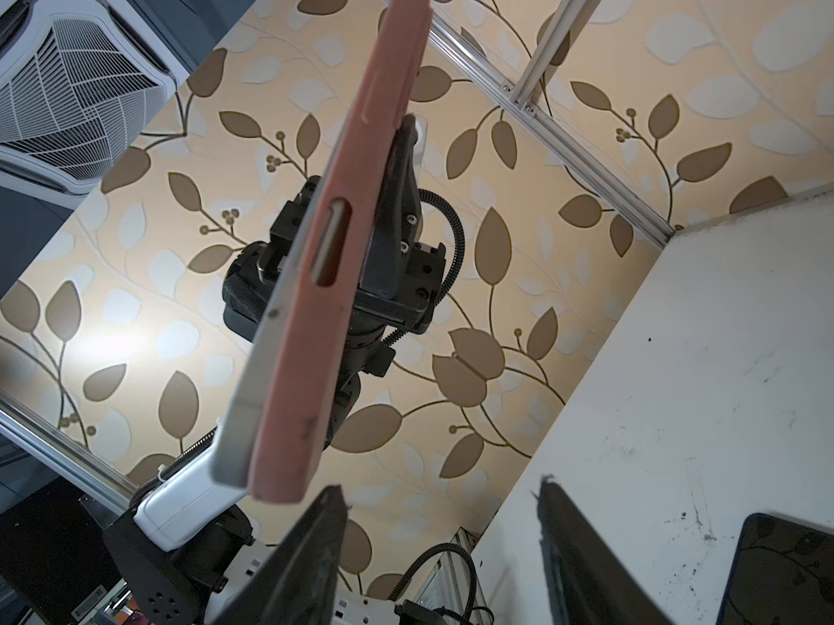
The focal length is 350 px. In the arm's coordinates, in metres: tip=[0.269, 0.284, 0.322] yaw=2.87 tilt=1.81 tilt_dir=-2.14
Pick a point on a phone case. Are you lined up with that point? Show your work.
Phone case: at (317, 302)
Going straight down, the gripper lands: below the image
Gap right in the image ~ 0.023 m
Gap up in the image ~ -0.007 m, after correcting for the viewing angle (in raw pixels, the point is above the landing spot)
Image right, in the arm's axes = (cos(yaw), sin(yaw)) = (cos(2.87), sin(2.87)) = (-0.963, 0.268)
Image up, in the arm's axes = (-sin(yaw), cos(yaw)) = (-0.268, -0.963)
Move = gap right * image right + gap up * image up = 0.023 * (-0.963, 0.268) + (-0.007) * (-0.268, -0.963) = (-0.020, 0.013) m
Goal = tip + move = (0.269, 0.284) + (-0.020, 0.013) = (0.249, 0.297) m
Length of the move = sqrt((-0.020)**2 + 0.013**2) = 0.024 m
Lined up (within 0.02 m)? 0.024 >= 0.02, so no
